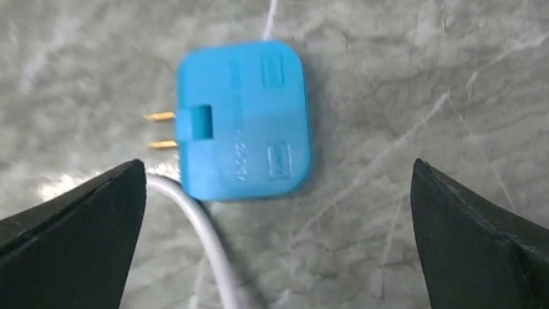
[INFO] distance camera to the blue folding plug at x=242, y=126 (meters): 0.200
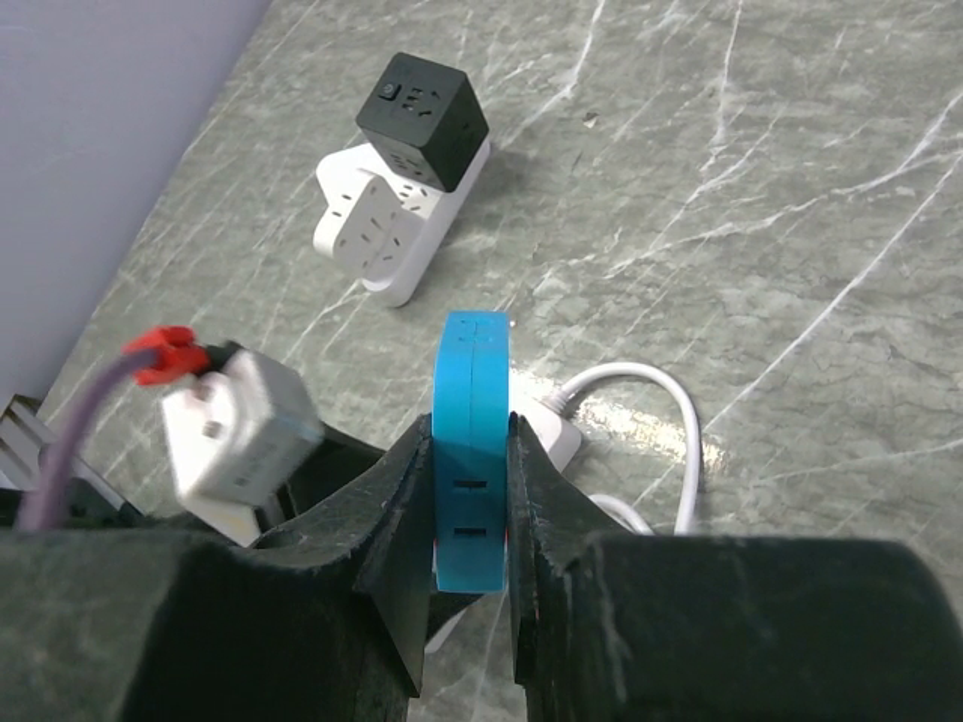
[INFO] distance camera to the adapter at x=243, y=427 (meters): 0.193
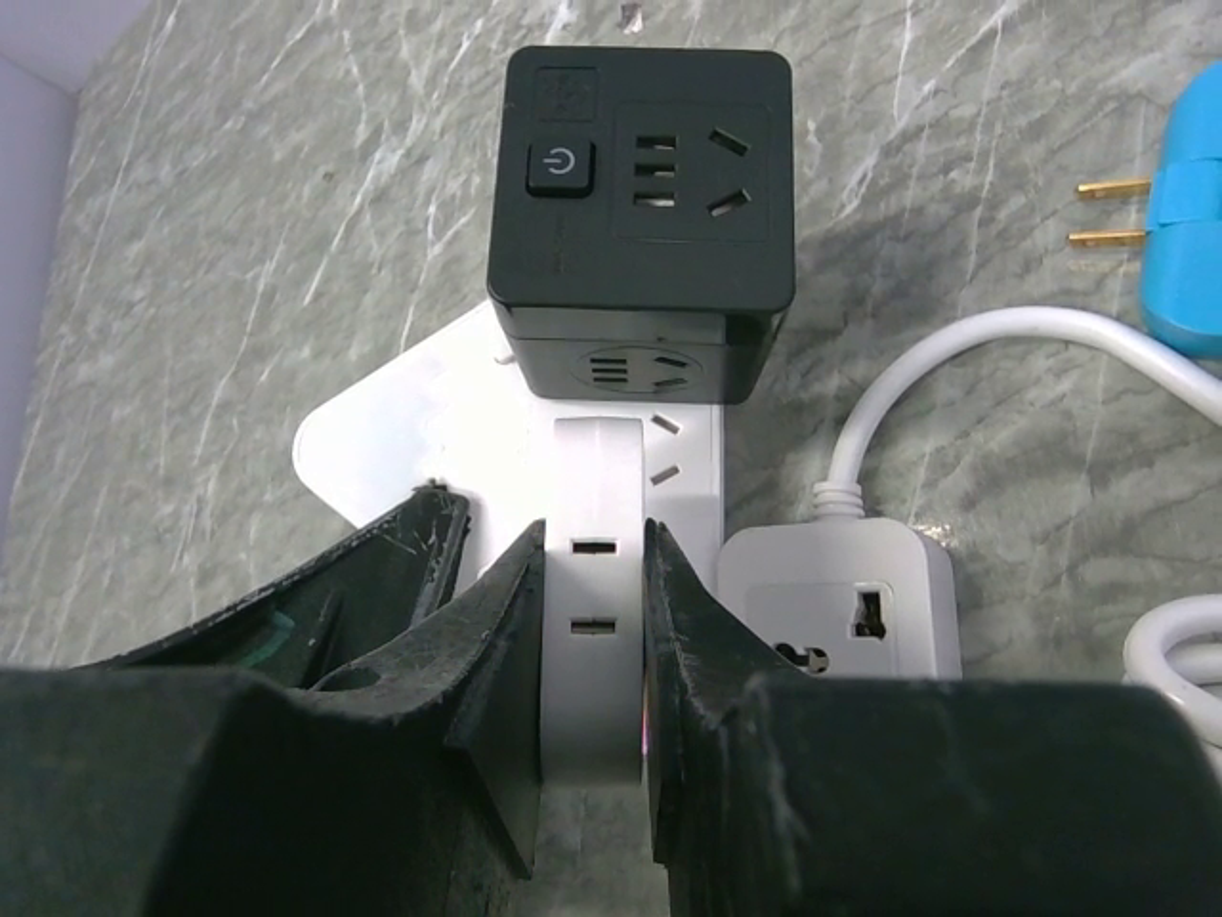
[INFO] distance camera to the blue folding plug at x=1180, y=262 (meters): 0.157
